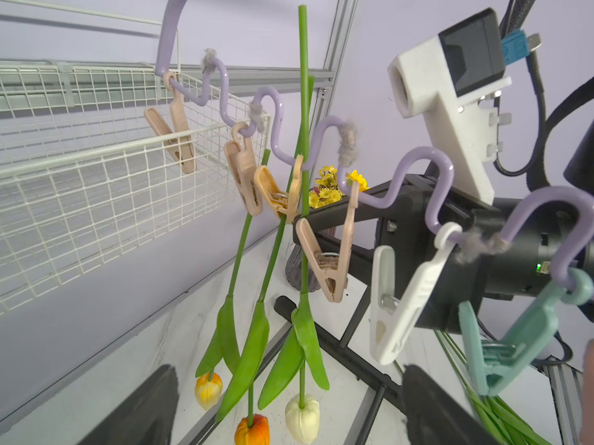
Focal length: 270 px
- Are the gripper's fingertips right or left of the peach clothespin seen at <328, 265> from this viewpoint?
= left
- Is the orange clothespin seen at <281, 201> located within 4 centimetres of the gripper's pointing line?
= Yes.
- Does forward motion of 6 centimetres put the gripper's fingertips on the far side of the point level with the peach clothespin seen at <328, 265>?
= No.
